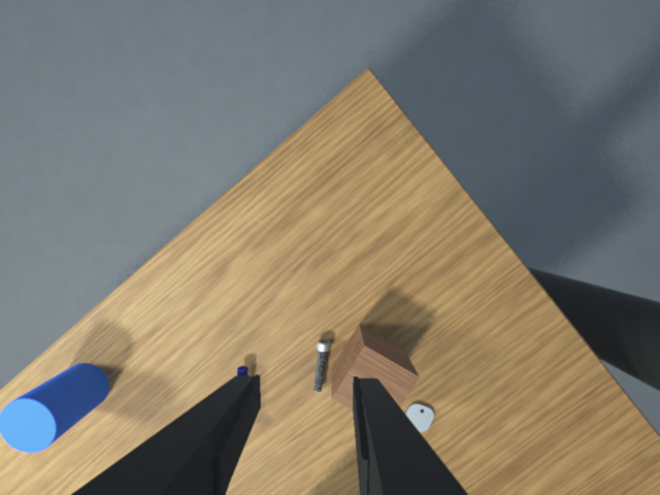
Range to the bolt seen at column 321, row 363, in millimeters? 284
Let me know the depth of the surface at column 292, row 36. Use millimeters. 959
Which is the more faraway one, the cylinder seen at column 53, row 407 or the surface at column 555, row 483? surface at column 555, row 483
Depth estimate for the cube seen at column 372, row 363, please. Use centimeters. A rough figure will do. 24
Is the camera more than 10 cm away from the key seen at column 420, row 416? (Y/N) Y.
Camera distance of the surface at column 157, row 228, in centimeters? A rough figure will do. 102
